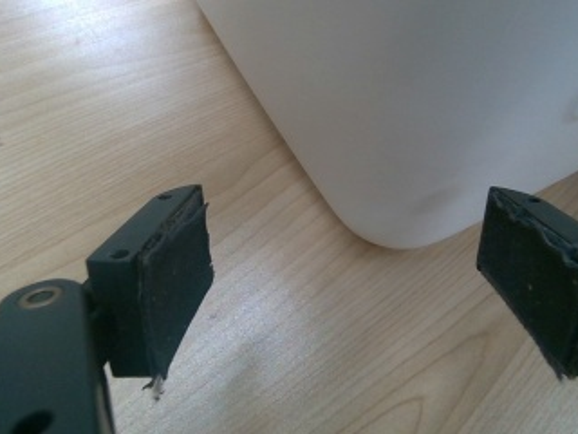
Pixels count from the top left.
Q: Checking: how far is the white bin at (441, 100) from my camera right now? Reply in plain English.
A: Roughly 0.093 metres.
Q: Checking: how far is point (67, 217) from my camera right now? Reply in plain English.
A: Roughly 0.174 metres.
Q: Checking: how far is point (139, 366) from my camera right now? Reply in plain English.
A: Roughly 0.078 metres.
Q: Checking: how far is point (410, 89) from my camera right now? Reply in plain English.
A: Roughly 0.095 metres.
Q: Checking: how far is point (423, 328) from my camera right now? Reply in plain English.
A: Roughly 0.155 metres.
Q: Checking: how far is point (569, 315) from my camera right now? Reply in plain English.
A: Roughly 0.071 metres.
Q: How much distance lies between the white bin at (441, 100) and point (423, 328), point to point? Reply in plain English.
A: Around 0.097 metres.
